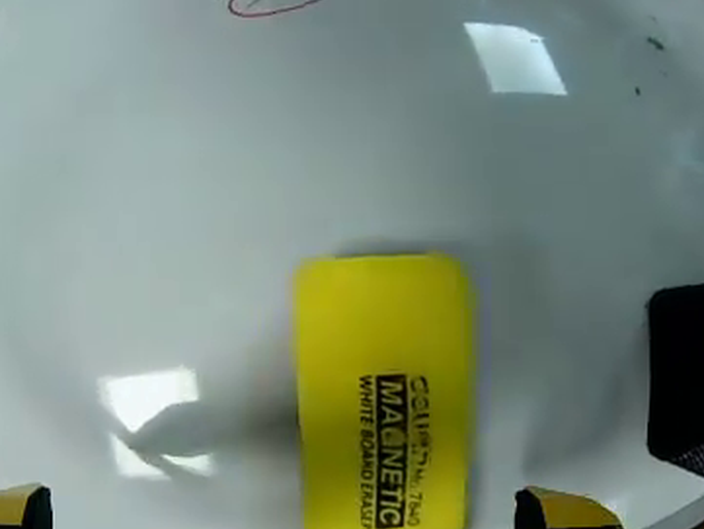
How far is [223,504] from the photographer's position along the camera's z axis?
122 mm

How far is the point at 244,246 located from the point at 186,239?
0.86 inches

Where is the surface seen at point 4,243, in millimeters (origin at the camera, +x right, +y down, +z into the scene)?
(-149, -15, 133)

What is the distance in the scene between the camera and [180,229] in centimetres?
13.7

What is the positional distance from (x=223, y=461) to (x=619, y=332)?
0.524 feet

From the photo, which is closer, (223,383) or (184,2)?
(223,383)

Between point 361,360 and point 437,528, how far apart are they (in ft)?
0.185

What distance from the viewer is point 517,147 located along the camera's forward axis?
0.148 meters

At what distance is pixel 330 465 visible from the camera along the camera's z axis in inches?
4.07

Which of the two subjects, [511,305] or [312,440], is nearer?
[312,440]

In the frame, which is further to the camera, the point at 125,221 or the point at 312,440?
the point at 125,221

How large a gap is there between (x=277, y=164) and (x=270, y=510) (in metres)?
0.123

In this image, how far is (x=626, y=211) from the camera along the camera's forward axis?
0.483 ft

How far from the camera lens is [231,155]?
0.142m

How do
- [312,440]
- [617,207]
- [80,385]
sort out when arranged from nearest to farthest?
[312,440]
[80,385]
[617,207]

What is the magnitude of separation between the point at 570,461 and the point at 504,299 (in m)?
0.070

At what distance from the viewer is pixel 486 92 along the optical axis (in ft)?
0.496

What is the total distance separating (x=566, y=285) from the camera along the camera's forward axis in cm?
14.1

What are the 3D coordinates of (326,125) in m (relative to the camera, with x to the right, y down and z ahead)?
(-0.008, -0.051, 0.145)

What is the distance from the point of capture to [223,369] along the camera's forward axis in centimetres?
13.0

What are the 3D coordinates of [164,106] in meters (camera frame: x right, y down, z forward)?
(-0.072, -0.066, 0.145)

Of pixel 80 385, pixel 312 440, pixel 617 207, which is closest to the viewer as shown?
pixel 312 440

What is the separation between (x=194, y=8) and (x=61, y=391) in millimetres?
177
